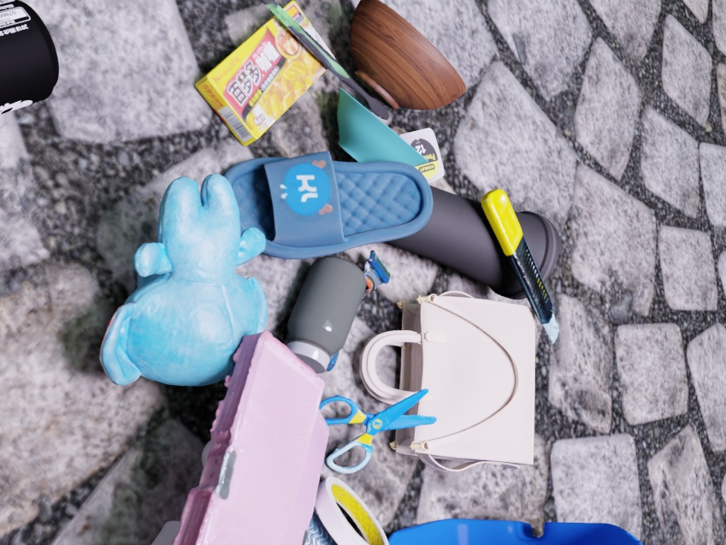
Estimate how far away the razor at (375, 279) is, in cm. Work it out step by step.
Opposite edges: (373, 250), (331, 371)
Physical size across the line of sight: about 13.3 cm
Apparent size = sqrt((373 - 331)^2 + (371 - 250)^2) = 128 px
Focal length: about 780 px
Distance from the camera = focal length * physical size / apparent size = 780 * 13.3 / 128 = 81.0 cm
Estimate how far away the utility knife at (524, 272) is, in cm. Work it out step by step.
Opposite edges: (489, 190), (557, 337)
Physical size across the line of sight: about 17.6 cm
Apparent size = sqrt((557 - 489)^2 + (337 - 190)^2) = 162 px
Distance from the camera = focal length * physical size / apparent size = 780 * 17.6 / 162 = 84.7 cm
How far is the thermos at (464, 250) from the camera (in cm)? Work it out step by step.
Opposite edges: (389, 244), (558, 238)
Physical size across the line of sight: about 19.2 cm
Apparent size = sqrt((558 - 389)^2 + (244 - 238)^2) = 169 px
Distance from the camera = focal length * physical size / apparent size = 780 * 19.2 / 169 = 88.6 cm
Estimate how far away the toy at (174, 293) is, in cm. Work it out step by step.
Opposite edges: (210, 175), (129, 384)
Physical size across the line of sight: about 18.6 cm
Apparent size = sqrt((210 - 129)^2 + (384 - 175)^2) = 224 px
Distance from the camera = focal length * physical size / apparent size = 780 * 18.6 / 224 = 64.8 cm
